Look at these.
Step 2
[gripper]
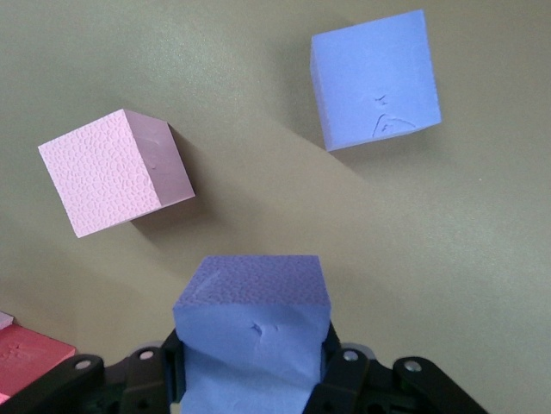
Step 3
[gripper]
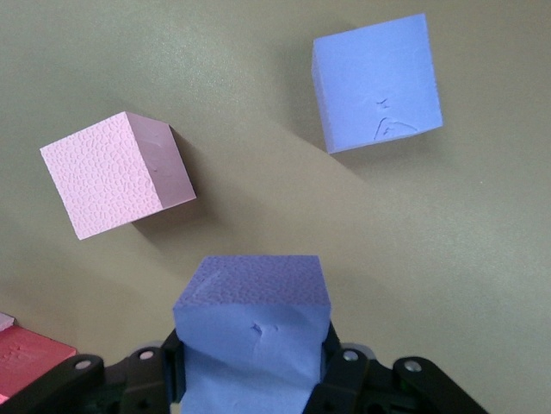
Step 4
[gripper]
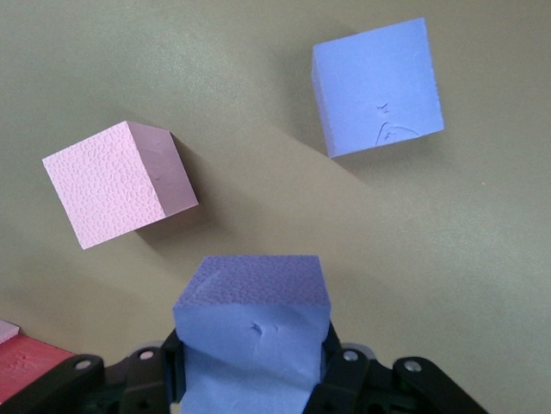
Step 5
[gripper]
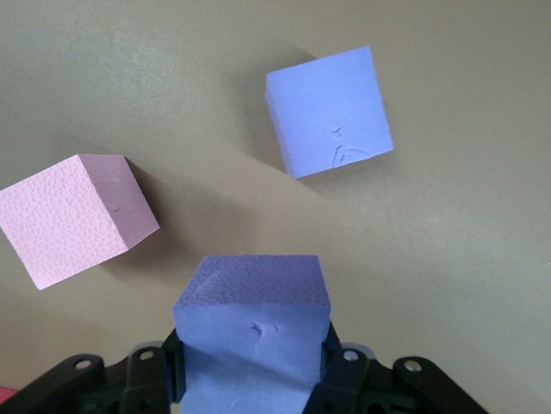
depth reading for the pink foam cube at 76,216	19cm.
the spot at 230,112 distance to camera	24cm.
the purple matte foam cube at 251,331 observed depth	12cm.
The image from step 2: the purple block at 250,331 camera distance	13cm.
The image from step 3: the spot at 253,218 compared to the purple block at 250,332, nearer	The purple block at 250,332.
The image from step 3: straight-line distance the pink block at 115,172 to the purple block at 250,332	13cm.
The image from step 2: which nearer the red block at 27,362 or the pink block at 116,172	The pink block.
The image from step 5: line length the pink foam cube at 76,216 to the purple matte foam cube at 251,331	13cm.
